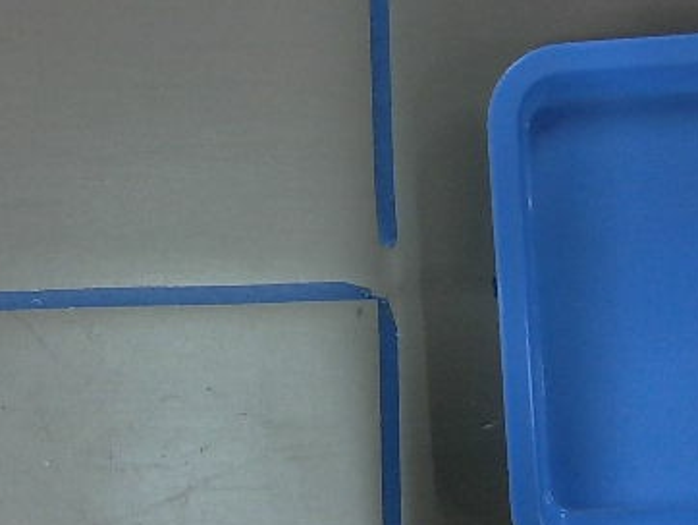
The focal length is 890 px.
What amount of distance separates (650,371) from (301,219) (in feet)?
0.66

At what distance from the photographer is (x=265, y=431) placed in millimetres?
483

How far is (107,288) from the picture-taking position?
1.576ft

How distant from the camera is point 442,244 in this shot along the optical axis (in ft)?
1.55

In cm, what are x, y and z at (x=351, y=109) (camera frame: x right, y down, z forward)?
(0.2, -8.1, 47.1)

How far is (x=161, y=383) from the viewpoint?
19.02 inches

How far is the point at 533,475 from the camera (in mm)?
450

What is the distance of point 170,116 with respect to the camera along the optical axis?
0.47m

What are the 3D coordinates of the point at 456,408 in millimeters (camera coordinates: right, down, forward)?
(57, 78, 480)

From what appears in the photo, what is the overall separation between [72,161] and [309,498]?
0.22 m

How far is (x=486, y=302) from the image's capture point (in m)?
0.47

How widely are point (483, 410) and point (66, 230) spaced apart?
0.24m

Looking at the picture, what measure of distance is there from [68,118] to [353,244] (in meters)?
0.17

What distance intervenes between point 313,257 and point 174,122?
0.10 meters

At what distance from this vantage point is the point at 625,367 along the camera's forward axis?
0.47 meters

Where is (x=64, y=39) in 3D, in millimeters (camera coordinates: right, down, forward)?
(-151, -118, 472)

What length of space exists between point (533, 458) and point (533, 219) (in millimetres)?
122

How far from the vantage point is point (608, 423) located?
0.48 m
